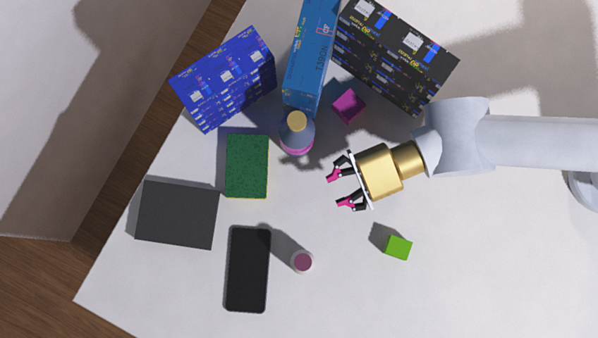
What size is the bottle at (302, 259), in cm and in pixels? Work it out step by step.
Physical size ≈ 4.0 cm
Edge pixels: (302, 249), (302, 274)
Apparent size = 274 − 249 = 25 px
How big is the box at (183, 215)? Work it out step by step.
Physical size ≈ 13.4 cm
Edge pixels: (139, 209), (215, 220)
Apparent size = √((215 − 139)² + (220 − 209)²) = 77 px
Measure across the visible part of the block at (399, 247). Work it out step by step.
Physical size ≈ 4.2 cm
Edge pixels: (386, 243), (409, 251)
Apparent size = √((409 − 386)² + (251 − 243)²) = 24 px
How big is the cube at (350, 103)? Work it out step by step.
Physical size ≈ 4.7 cm
Edge pixels: (338, 115), (358, 97)
Apparent size = √((358 − 338)² + (115 − 97)²) = 27 px
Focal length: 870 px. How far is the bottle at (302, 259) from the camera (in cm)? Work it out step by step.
Depth = focal length × physical size ÷ apparent size = 870 × 4.0 ÷ 25 = 139.2 cm
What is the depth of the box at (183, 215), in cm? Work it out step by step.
Depth = focal length × physical size ÷ apparent size = 870 × 13.4 ÷ 77 = 151.4 cm
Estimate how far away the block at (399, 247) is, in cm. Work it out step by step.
Depth = focal length × physical size ÷ apparent size = 870 × 4.2 ÷ 24 = 152.2 cm
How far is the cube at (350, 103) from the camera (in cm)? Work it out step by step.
Depth = focal length × physical size ÷ apparent size = 870 × 4.7 ÷ 27 = 151.4 cm
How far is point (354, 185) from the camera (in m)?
1.553
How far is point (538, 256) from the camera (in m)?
1.540
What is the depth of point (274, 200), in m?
1.550
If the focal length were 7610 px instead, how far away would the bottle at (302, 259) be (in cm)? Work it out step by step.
Depth = focal length × physical size ÷ apparent size = 7610 × 4.0 ÷ 25 = 1217.6 cm
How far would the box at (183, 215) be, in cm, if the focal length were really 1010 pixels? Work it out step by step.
Depth = focal length × physical size ÷ apparent size = 1010 × 13.4 ÷ 77 = 175.8 cm
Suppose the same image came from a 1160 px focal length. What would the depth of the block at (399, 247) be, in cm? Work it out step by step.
Depth = focal length × physical size ÷ apparent size = 1160 × 4.2 ÷ 24 = 203.0 cm
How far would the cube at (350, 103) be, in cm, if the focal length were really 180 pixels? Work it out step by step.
Depth = focal length × physical size ÷ apparent size = 180 × 4.7 ÷ 27 = 31.3 cm
